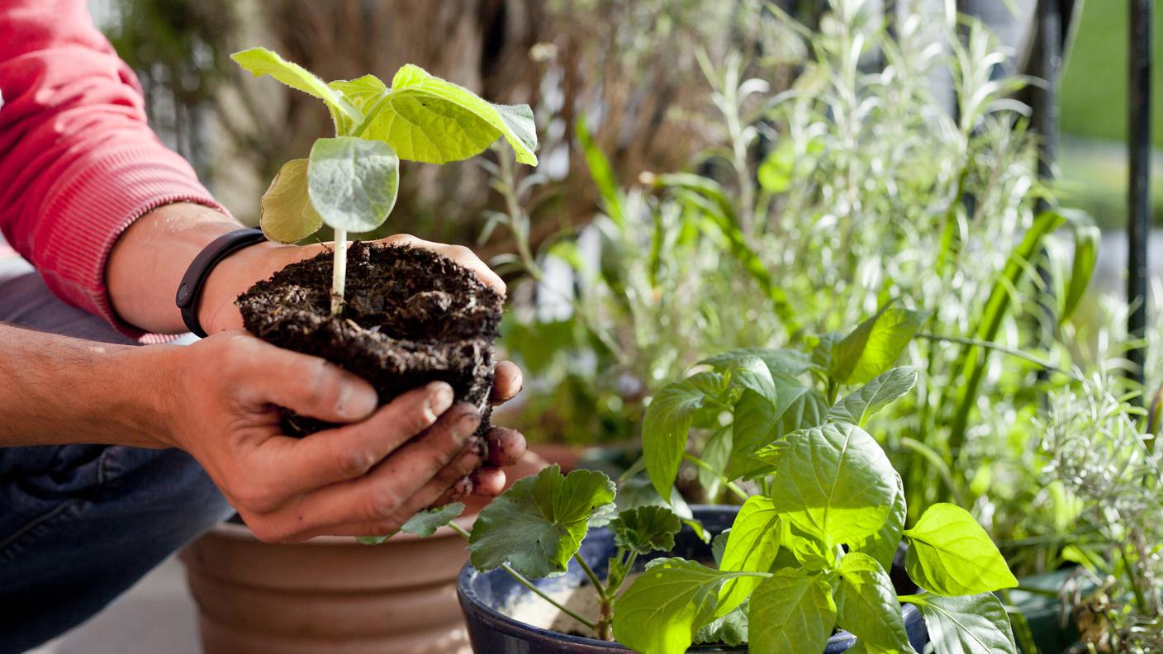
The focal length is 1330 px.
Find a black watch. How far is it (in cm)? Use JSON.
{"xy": [205, 269], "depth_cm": 66.5}
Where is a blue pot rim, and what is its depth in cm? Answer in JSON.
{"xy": [606, 644], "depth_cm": 56.0}
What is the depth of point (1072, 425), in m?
0.705
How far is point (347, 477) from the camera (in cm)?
52.4
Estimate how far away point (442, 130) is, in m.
0.583
